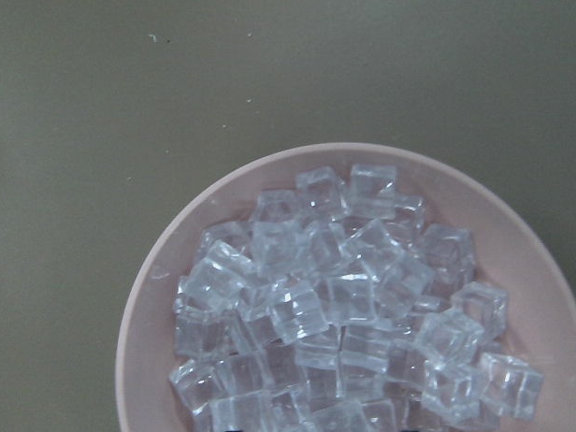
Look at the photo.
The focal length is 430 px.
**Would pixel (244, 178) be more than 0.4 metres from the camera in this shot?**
No.

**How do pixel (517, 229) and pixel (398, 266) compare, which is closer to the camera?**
Pixel (517, 229) sits closer.

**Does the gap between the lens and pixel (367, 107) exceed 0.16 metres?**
Yes.

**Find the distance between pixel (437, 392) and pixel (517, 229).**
roughly 0.086 metres

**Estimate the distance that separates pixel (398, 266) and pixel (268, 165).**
They're about 0.083 metres apart.

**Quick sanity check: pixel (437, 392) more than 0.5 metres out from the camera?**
No.

